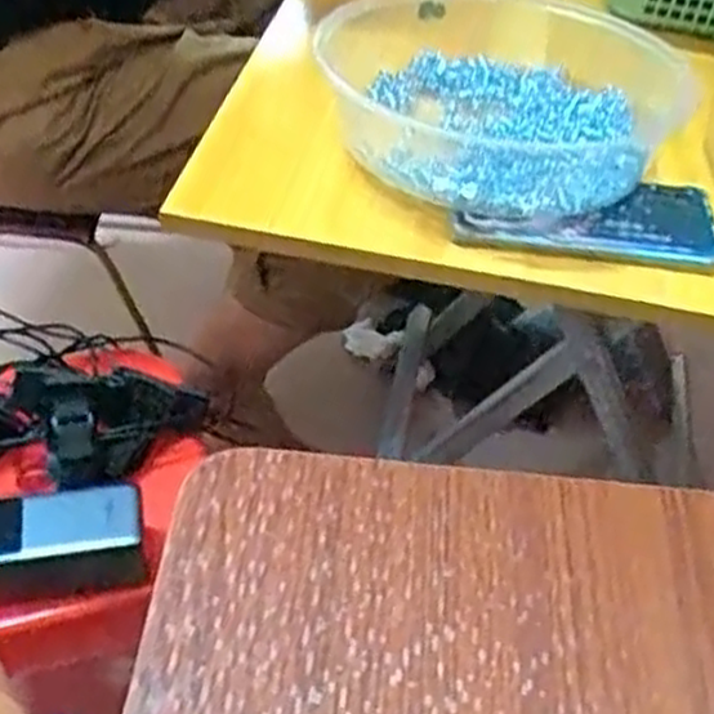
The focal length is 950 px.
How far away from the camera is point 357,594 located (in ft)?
1.146

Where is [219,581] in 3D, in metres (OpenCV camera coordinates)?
(-0.050, 0.083, 0.349)

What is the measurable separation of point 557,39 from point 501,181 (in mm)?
202

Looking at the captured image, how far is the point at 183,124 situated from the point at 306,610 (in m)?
0.492

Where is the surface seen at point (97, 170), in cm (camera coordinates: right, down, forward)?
(-20.2, -14.5, 75.6)

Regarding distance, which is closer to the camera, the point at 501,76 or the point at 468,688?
the point at 468,688

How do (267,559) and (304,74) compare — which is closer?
(267,559)

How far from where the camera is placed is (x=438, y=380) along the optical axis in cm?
114.6

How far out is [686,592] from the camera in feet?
1.138

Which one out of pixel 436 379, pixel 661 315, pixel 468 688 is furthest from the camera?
pixel 436 379

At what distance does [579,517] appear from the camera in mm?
369

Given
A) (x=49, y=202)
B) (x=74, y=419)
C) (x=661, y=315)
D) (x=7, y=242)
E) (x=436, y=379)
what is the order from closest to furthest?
(x=661, y=315)
(x=74, y=419)
(x=49, y=202)
(x=436, y=379)
(x=7, y=242)

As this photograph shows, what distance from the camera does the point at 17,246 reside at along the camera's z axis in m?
1.297

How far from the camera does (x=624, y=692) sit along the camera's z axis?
32.2cm

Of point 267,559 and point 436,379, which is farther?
point 436,379

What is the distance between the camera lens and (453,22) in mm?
796

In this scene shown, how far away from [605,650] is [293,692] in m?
0.111

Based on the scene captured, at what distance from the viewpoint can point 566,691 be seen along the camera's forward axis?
32.3cm

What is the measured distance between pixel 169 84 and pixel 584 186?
363 mm

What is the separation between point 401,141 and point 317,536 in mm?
314

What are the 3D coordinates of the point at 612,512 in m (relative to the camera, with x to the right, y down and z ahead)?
(0.102, 0.062, 0.372)

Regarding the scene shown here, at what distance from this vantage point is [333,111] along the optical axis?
0.933 metres

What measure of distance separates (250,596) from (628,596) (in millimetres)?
139
